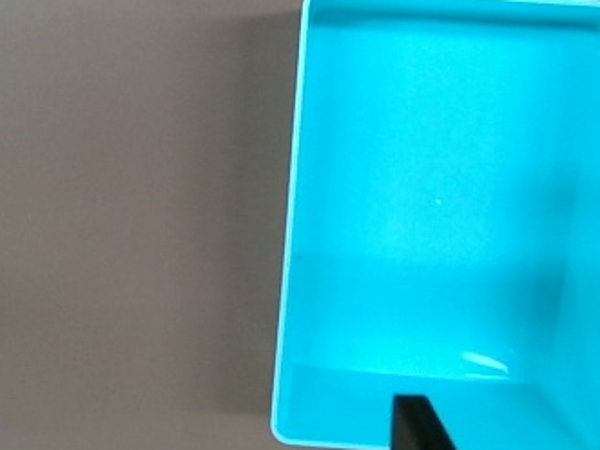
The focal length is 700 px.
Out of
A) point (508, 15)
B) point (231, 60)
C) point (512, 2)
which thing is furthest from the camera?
point (231, 60)

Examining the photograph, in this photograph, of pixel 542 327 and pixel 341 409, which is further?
pixel 542 327

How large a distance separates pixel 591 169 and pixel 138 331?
38.6cm

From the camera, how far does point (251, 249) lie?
580 mm

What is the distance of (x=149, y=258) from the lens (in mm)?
581

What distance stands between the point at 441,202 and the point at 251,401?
0.234 meters

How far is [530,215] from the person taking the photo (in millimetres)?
574

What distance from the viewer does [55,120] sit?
0.548m

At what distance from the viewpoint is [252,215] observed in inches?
22.53

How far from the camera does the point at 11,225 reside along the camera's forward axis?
1.873ft

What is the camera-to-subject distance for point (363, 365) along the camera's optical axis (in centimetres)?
60.8

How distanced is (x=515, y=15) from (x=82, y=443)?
50.2 cm

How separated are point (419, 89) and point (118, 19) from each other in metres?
0.241

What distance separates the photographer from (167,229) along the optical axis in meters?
0.574

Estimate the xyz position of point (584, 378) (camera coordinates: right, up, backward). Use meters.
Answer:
(0.210, -0.112, -0.553)

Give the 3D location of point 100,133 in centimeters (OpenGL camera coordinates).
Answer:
(-16.1, 7.4, -55.2)

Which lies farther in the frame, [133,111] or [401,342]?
[401,342]

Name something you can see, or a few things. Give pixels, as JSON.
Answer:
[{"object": "bin", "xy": [474, 8]}]
